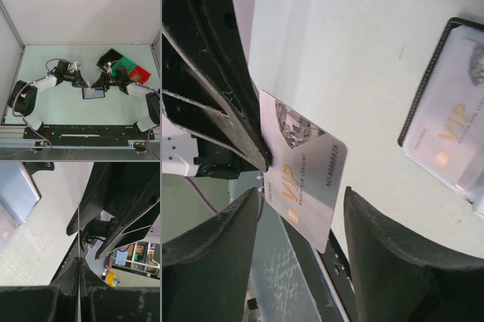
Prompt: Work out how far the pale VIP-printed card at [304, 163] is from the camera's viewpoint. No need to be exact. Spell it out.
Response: fourteen centimetres

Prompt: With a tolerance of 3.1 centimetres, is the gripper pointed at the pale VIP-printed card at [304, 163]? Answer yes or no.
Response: yes

